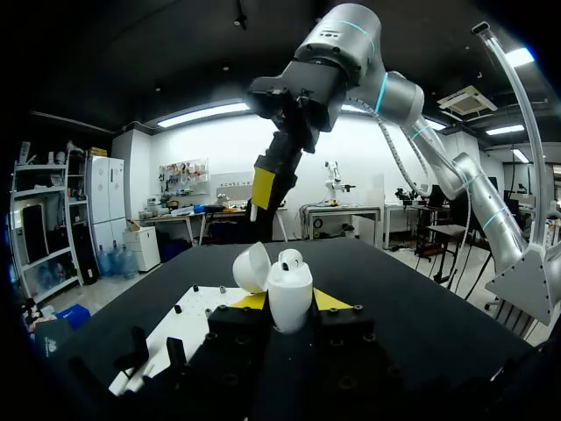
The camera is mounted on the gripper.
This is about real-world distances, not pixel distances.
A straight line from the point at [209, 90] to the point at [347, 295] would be 349 cm long.
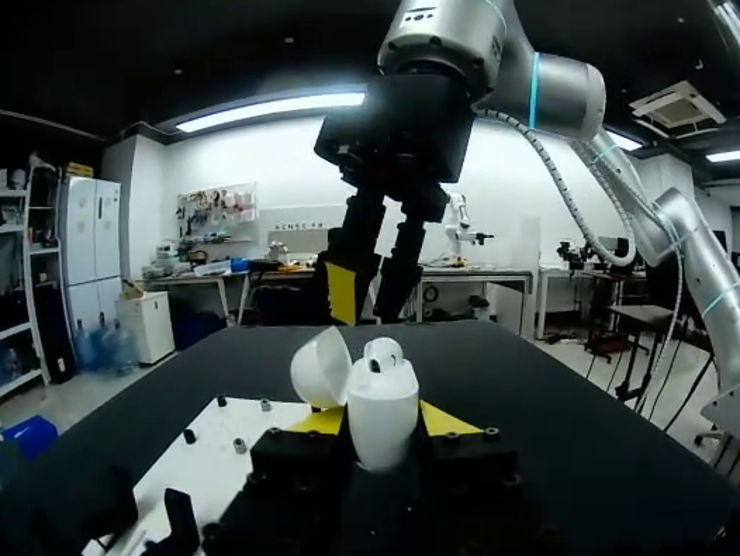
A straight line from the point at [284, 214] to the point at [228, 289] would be 102 cm long.
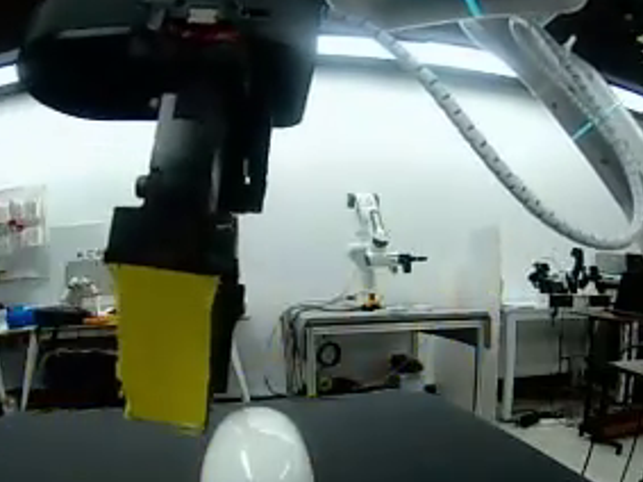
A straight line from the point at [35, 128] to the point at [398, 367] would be 307 cm long.
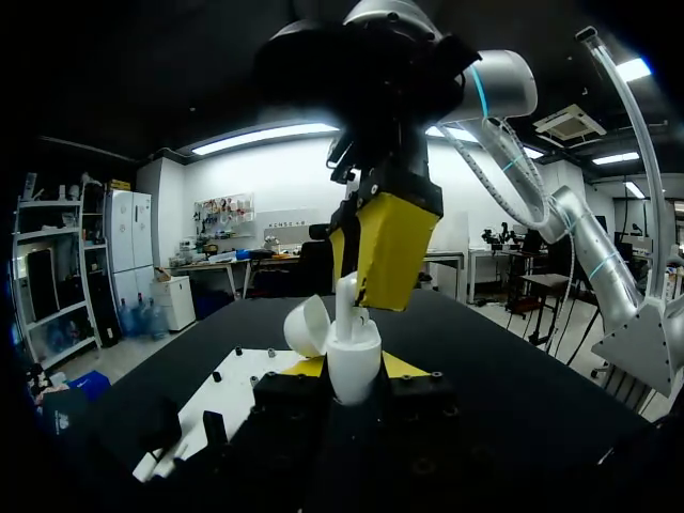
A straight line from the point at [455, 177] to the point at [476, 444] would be 359 cm long.
